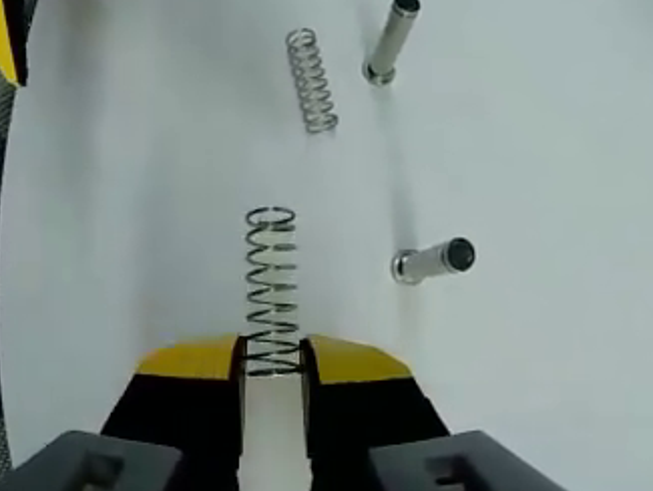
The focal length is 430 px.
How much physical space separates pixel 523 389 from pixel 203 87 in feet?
0.759

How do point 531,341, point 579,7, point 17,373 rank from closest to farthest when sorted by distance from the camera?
point 17,373
point 531,341
point 579,7

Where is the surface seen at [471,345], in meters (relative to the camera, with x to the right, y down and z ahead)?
(0.072, 0.051, 0.199)

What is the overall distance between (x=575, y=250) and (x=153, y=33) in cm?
27.4

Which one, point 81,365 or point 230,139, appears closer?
point 81,365

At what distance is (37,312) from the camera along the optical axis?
0.170 metres

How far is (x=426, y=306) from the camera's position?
0.655ft

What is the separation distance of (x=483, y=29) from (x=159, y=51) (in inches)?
8.02

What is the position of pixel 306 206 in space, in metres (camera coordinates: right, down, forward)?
(-0.009, -0.018, 0.200)

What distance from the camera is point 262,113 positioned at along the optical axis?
20.6 cm

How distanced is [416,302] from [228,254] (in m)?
0.091

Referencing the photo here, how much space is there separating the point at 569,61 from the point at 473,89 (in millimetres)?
99

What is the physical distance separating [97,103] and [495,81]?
0.231m

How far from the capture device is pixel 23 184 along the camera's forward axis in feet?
0.592

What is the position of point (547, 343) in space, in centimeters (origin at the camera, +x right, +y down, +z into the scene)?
(12.0, 5.7, 20.6)

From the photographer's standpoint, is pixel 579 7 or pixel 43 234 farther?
pixel 579 7

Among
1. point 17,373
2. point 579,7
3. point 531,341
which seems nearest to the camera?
point 17,373

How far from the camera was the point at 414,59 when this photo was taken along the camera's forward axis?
0.226m

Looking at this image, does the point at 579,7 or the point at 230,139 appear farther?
the point at 579,7

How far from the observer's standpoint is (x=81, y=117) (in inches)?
7.50

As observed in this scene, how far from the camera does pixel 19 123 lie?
0.185m

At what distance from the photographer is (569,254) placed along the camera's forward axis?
218 mm

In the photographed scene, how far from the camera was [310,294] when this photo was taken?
7.58 inches
